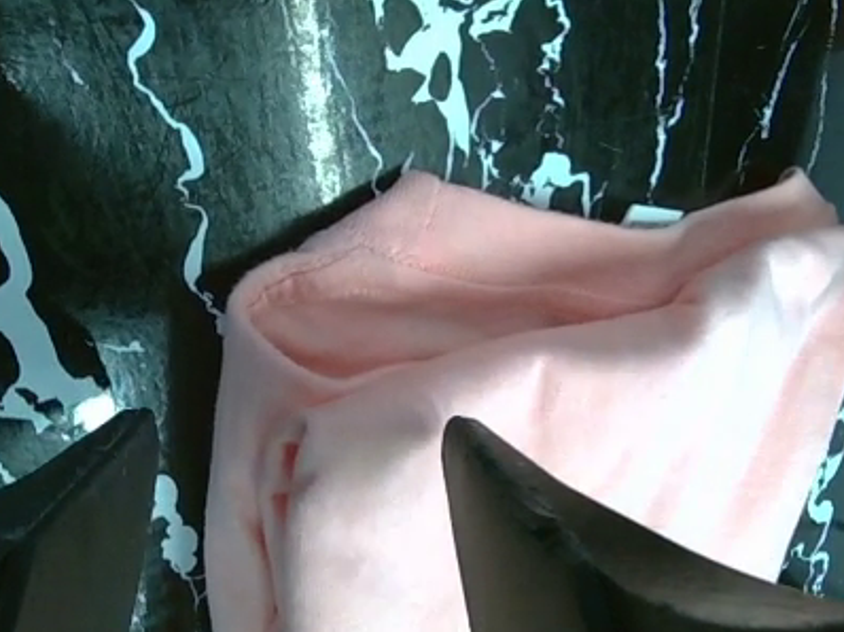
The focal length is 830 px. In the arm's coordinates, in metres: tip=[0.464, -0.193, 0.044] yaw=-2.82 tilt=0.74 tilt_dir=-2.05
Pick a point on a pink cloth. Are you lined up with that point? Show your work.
Pink cloth: pixel (669, 365)
Spot straight below the gripper: (275, 418)
Error right in the image: about 0.100 m
Error up in the image: about -0.007 m, after correcting for the viewing angle (in raw pixels, the point is above the landing spot)
Image right, in the arm's axes = (cos(yaw), sin(yaw)) = (cos(-2.82), sin(-2.82)) = (-0.949, -0.316)
Image up, in the arm's axes = (-sin(yaw), cos(yaw)) = (0.316, -0.949)
Move = error right * image right + error up * image up = 0.100 * (-0.949, -0.316) + (-0.007) * (0.316, -0.949) = (-0.097, -0.025) m
New position = tip + move = (0.464, -0.193) + (-0.097, -0.025) = (0.367, -0.218) m
Distance to move = sqrt((-0.097)^2 + (-0.025)^2) = 0.100 m
Lined up (within 0.02 m)? 0.100 >= 0.02, so no
